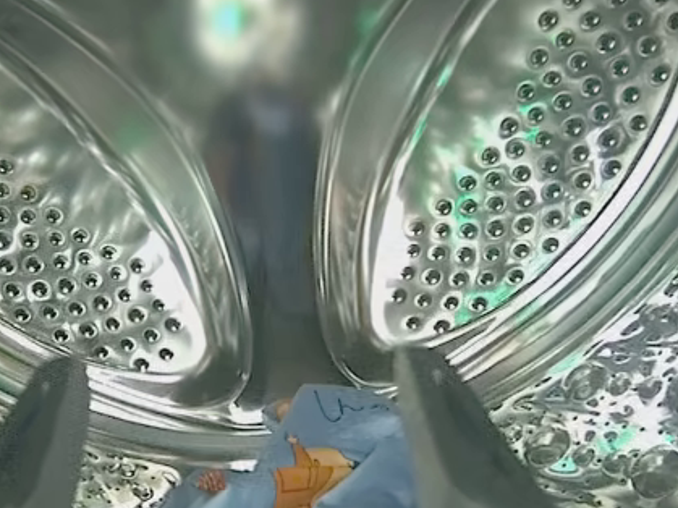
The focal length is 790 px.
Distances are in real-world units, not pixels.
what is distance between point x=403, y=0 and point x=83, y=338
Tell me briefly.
Around 9.7 inches, point to point.
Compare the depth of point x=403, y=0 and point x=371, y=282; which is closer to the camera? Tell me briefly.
Going with point x=403, y=0.
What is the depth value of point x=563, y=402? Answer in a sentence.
The depth is 16.2 inches.
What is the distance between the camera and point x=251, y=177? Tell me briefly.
Close to 15.6 inches.
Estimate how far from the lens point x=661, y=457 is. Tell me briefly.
Roughly 13.8 inches from the viewpoint.
